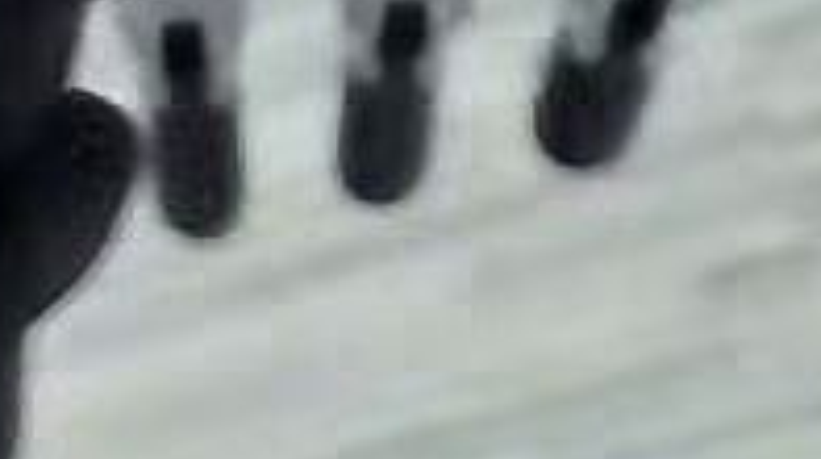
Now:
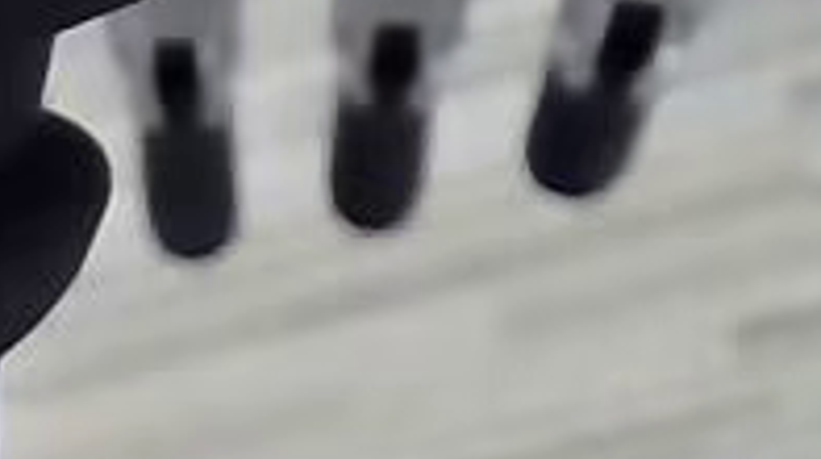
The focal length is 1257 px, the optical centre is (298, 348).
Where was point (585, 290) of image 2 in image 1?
[553, 242]
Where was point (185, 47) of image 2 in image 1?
on the gripper
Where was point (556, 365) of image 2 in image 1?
[525, 319]
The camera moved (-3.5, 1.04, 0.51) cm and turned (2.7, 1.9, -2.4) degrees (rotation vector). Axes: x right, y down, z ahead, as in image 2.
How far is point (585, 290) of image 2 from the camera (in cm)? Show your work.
Match in image 1: (553, 242)
Lens distortion: small
With the camera's turn undone = (553, 242) rotated by (-2.7, -1.9, 2.4) degrees = (512, 312)
Parallax in x = 512 - 585 = -73 px
Pixels from centre = 512 - 298 = 214 px
Depth = (focal length · move right - pixels from centre · move ahead) / parallax = (1257 · (-3.5) - 214 · 0.51) / (-73) = (-4399.5 - 109.14) / (-73) = -4508.64 / (-73) = 61.8 cm
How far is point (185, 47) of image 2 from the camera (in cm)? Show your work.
Match in image 1: it moves with the camera, so can't triangulate
Estimated depth ≈ 13.6 cm
